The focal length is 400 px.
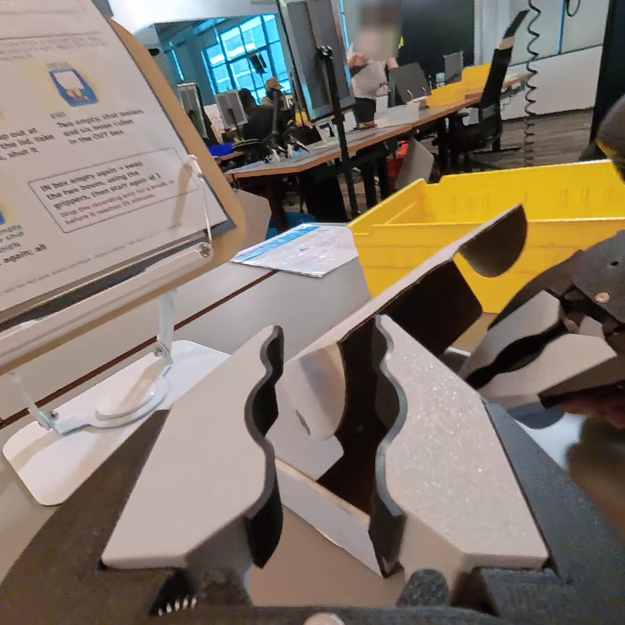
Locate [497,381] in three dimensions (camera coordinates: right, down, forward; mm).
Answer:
(105, 41, 217)

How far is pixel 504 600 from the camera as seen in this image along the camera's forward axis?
2.02 inches

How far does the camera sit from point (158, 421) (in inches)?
3.52

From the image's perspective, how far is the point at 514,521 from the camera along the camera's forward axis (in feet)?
0.21

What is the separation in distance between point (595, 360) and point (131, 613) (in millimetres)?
219

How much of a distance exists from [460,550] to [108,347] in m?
0.62

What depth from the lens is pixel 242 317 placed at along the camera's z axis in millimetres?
577

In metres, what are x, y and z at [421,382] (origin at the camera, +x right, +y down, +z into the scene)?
(0.028, 0.019, 0.100)

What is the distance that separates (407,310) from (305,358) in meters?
0.07

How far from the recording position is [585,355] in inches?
7.70

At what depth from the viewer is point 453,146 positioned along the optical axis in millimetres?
3810

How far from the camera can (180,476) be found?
0.07 m

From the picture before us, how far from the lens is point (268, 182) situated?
8.913 ft

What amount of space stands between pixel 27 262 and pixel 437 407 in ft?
1.02

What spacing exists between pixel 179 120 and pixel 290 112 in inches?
141.81

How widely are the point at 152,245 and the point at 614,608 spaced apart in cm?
36.1

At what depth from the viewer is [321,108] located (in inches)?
54.32

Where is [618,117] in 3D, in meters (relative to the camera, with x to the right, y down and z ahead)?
(0.122, -0.075, 0.165)
